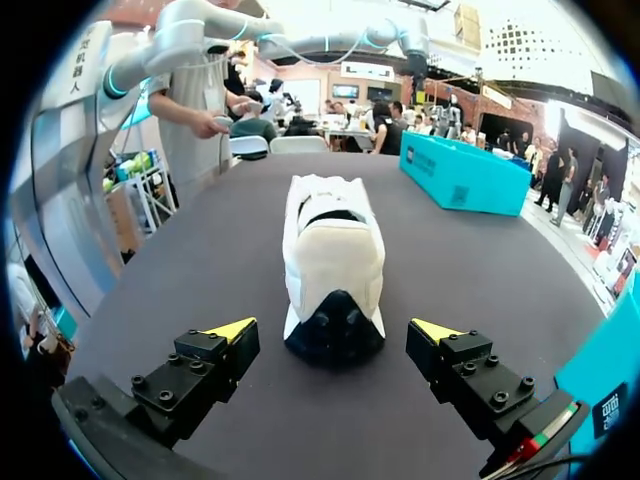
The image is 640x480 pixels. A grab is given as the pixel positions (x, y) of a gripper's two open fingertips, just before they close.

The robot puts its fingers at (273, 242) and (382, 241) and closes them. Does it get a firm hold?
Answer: Yes

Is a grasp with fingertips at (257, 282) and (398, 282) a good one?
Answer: No

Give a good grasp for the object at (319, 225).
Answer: [[272, 242], [382, 239]]

